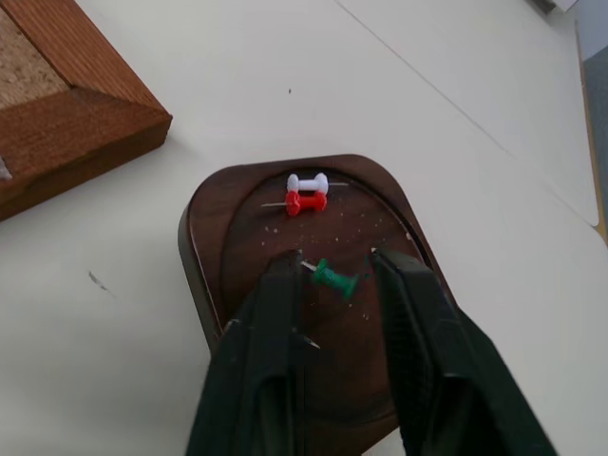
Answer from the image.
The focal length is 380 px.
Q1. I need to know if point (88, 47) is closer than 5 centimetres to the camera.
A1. No.

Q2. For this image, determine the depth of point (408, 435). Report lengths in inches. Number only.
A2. 3

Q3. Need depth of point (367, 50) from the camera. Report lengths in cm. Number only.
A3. 22

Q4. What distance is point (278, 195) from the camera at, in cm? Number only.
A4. 13

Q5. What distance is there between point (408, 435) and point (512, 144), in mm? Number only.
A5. 252

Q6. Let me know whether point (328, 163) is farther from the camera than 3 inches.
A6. Yes.

